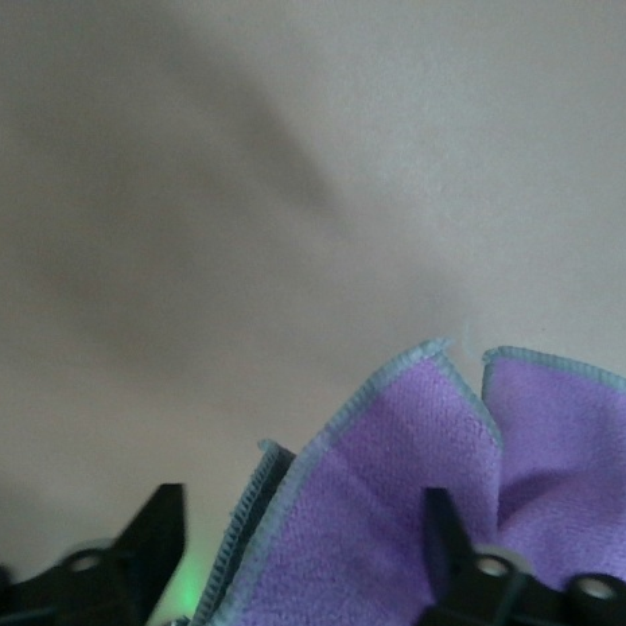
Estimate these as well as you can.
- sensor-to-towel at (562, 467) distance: 0.17 m
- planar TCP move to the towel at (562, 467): 0.08 m to the right, then 0.02 m up
